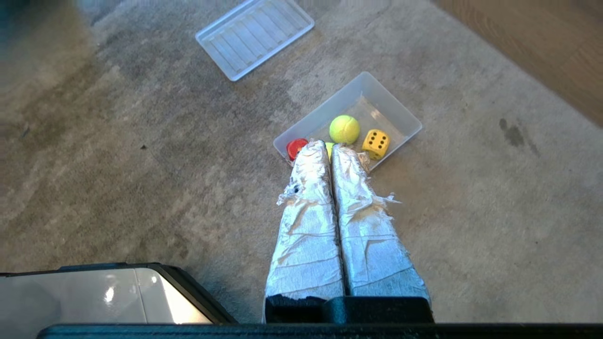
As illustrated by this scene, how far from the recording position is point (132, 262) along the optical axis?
65.5cm

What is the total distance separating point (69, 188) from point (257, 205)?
1.474 feet

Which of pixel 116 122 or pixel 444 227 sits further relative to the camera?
pixel 116 122

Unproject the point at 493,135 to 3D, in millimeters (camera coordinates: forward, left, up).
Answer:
(696, -437, 81)

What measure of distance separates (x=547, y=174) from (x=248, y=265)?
68.3 centimetres

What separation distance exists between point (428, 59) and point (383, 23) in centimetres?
15.5

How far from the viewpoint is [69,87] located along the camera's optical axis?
2.579ft

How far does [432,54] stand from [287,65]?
365mm

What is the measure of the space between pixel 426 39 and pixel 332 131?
37.1 centimetres

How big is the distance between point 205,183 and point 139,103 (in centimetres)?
28.3

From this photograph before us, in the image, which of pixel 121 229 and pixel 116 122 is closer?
pixel 121 229

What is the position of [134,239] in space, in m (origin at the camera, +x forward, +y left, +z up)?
(0.667, 0.373, -0.152)

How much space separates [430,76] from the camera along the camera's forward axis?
74.3 cm

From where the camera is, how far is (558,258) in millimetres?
622

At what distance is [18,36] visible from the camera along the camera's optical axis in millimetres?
841

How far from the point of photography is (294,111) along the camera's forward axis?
0.73m

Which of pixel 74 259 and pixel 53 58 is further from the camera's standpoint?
pixel 53 58

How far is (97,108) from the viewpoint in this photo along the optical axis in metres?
0.76

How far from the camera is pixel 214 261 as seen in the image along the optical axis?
2.116 feet

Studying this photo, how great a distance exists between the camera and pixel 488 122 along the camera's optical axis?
27.77 inches

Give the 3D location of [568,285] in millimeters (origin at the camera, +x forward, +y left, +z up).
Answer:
(609, -535, -231)
